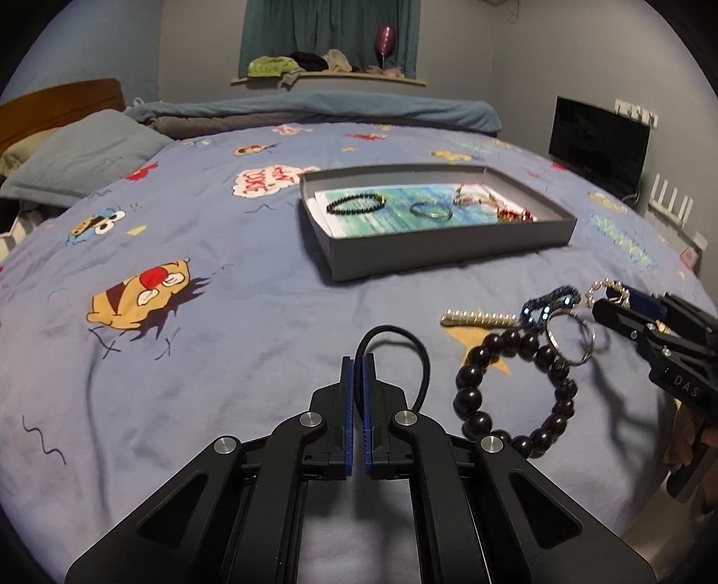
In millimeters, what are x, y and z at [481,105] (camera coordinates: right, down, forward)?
(617, -960, 1046)

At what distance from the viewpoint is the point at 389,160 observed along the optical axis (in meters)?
0.500

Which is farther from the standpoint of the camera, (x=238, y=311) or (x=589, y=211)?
(x=589, y=211)

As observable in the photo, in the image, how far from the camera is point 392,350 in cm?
15.1

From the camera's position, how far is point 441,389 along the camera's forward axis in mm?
136

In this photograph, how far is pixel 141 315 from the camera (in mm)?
157

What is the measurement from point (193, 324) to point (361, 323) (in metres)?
0.106

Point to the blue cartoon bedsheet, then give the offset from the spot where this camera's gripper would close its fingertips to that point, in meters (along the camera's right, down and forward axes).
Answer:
(180, 360), offset (-0.101, 0.001, 0.000)

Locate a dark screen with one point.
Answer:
[599,139]

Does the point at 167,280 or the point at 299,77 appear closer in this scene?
the point at 167,280

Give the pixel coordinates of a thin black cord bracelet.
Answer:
[404, 355]

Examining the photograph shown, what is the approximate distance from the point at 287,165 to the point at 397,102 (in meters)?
0.917

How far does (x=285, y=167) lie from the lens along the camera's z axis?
440mm

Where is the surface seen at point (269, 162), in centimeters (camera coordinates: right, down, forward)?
(-17.5, -26.1, 47.4)

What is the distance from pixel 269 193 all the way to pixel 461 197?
0.851 ft

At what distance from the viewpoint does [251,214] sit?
0.287 metres

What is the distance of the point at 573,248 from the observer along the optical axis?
0.827ft

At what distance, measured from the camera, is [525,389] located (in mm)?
137

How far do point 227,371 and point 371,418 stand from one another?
8.7 centimetres
